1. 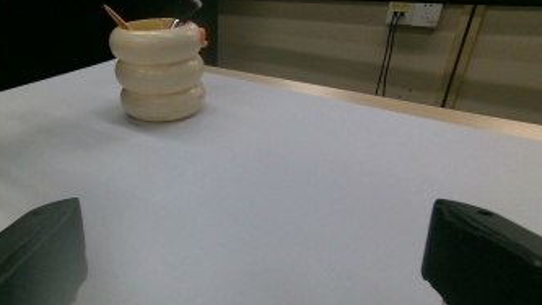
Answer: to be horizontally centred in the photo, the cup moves right.
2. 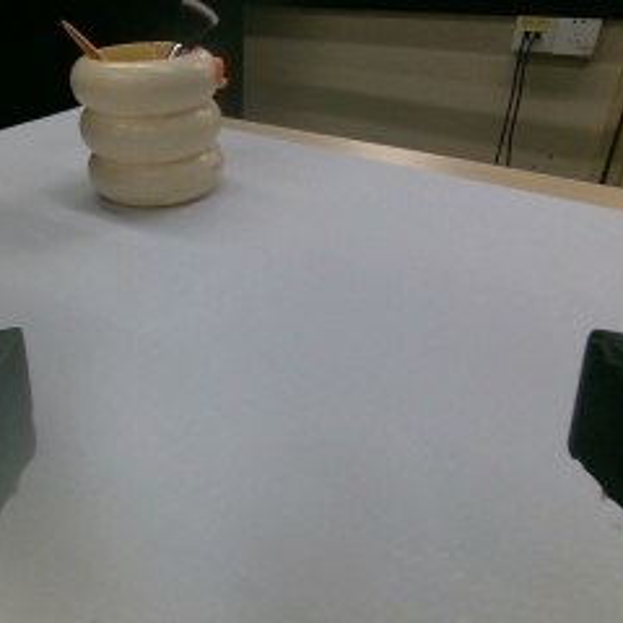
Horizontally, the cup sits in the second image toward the left.
